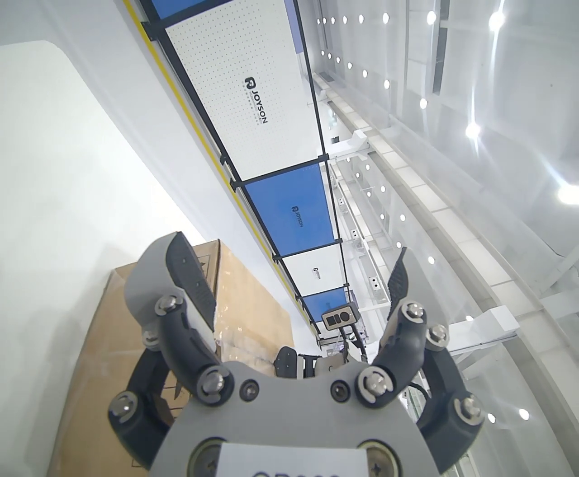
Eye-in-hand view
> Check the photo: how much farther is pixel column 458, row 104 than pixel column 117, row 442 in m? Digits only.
5.36
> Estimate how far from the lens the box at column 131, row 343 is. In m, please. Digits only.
0.21
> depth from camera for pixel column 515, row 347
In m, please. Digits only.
4.71
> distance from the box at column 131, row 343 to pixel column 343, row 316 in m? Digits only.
0.32
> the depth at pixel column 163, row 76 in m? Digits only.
1.63
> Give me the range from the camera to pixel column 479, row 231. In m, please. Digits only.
5.88
